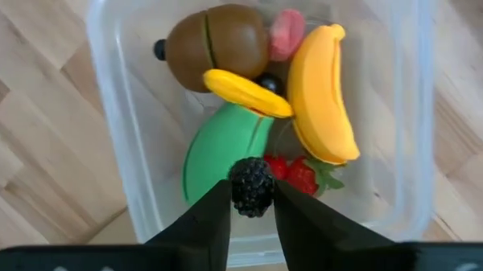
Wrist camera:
Q: Find the left/right offset of the yellow banana at 323,127 relative to the tips of the gripper. Report lengths in inches. Format: JSON Use signs: + is left.
A: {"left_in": -2.0}
Q: quick check: the brown kiwi-like ball at 188,59 left or right of the tool tip
Format: JSON
A: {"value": "left"}
Q: what's the in-plane offset to the berry at 251,178 from the tool tip's line
Report lengths in inches. Format: JSON Count left and down as positive.
A: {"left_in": 0.1, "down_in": -0.3}
Q: Should the jaws be shifted right to match up with the strawberry at 310,178? Format: JSON
A: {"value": true}
Q: How far forward along the gripper's axis does the strawberry at 310,178 sit relative to the gripper's fingertips, in inches? Format: JSON
A: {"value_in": 3.1}
Q: I need the approach-axis distance from the fingertips to the yellow banana at 323,127. Report lengths in inches. Format: JSON
A: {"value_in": 2.8}
